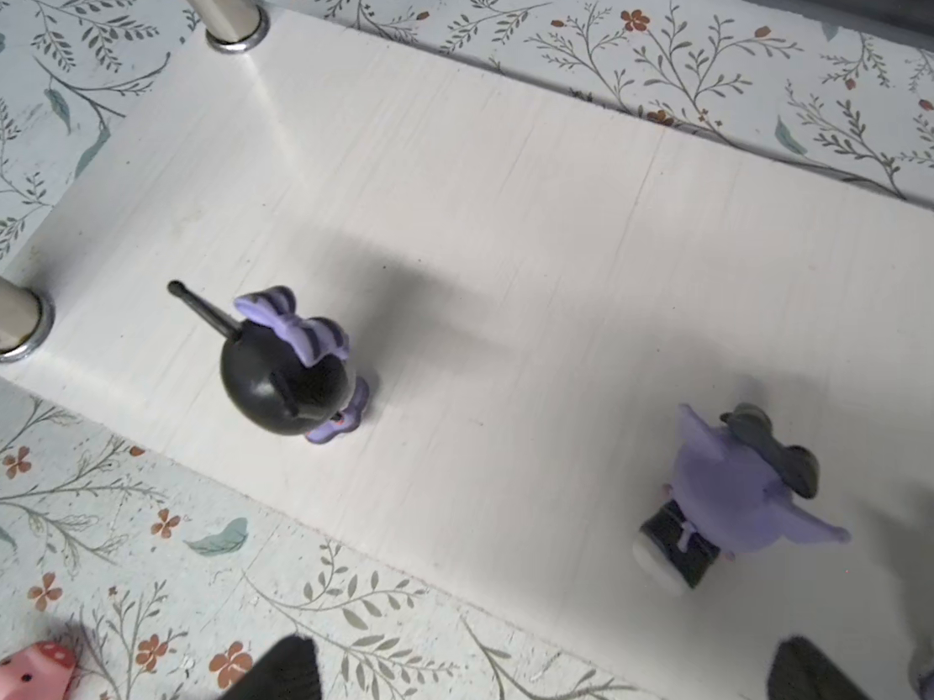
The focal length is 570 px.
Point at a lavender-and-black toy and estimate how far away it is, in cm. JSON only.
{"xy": [291, 381], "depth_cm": 15.9}
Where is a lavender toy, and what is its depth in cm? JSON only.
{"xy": [739, 475], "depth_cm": 15.9}
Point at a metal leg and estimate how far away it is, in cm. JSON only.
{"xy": [240, 27], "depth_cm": 26.8}
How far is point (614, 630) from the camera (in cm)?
18.0
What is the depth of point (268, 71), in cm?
26.7
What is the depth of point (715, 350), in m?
0.21
